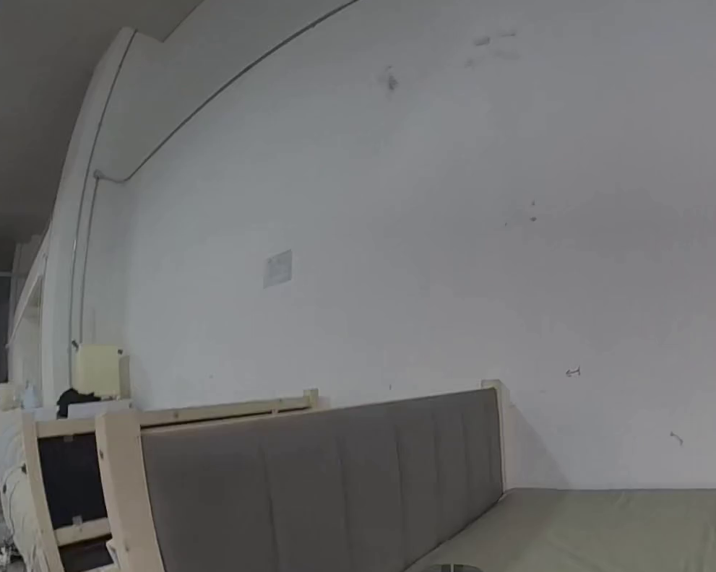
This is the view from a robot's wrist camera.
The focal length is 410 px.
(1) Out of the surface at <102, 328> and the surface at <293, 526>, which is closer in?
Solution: The surface at <293, 526>
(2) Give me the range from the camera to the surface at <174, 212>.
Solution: 3.04 m
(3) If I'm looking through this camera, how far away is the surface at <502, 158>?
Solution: 1.47 m
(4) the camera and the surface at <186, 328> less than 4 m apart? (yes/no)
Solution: Yes
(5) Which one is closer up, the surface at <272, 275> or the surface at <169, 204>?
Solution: The surface at <272, 275>
